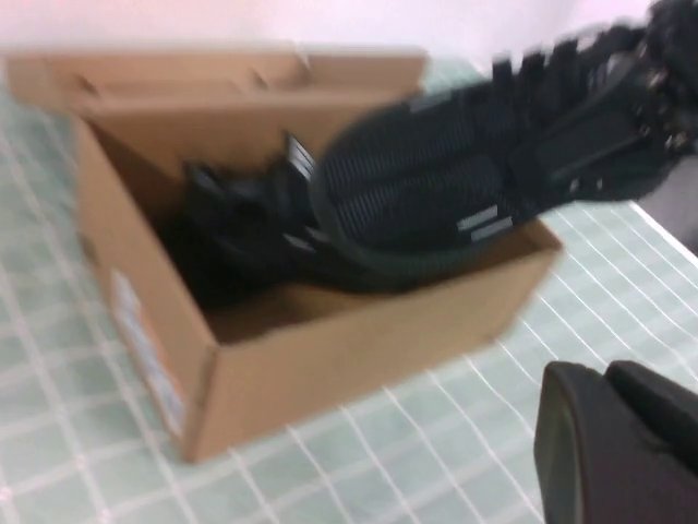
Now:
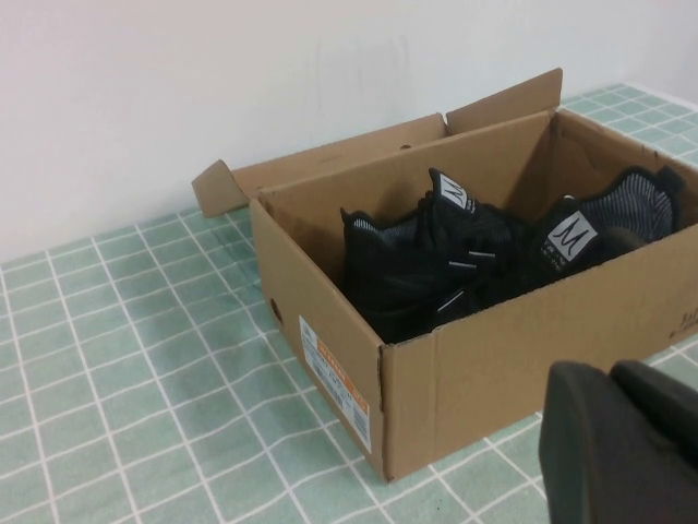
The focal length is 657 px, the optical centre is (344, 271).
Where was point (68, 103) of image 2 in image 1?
out of view
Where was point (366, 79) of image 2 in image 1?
out of view
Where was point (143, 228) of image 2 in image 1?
out of view
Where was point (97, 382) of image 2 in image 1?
out of view
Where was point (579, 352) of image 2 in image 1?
[391, 356]
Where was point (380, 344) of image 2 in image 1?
[211, 343]
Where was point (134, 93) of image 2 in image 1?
out of view
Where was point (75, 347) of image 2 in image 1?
out of view
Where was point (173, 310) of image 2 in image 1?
out of view
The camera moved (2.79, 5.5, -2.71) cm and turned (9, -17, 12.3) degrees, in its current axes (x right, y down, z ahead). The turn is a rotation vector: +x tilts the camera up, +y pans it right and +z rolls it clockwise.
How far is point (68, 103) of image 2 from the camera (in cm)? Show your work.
Match in image 1: out of view, so can't triangulate
Depth by eye: about 61.9 cm
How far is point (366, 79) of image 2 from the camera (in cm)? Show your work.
Match in image 1: out of view, so can't triangulate
Depth by eye: about 75.9 cm
